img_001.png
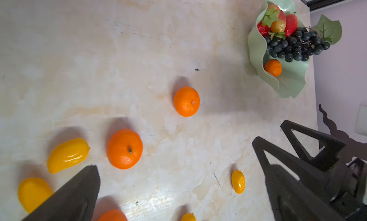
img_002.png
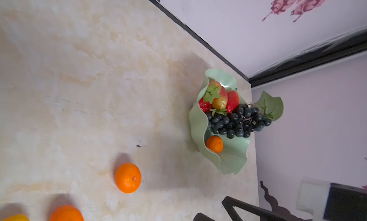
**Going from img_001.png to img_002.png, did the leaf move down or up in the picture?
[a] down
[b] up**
[a] down

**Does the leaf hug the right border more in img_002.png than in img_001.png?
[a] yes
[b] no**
[b] no

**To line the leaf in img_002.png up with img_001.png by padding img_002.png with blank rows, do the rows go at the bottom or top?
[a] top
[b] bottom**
[b] bottom

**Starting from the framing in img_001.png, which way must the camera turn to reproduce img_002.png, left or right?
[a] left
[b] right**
[b] right

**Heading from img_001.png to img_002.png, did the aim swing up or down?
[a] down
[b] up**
[b] up

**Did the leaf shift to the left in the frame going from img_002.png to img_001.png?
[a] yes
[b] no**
[b] no

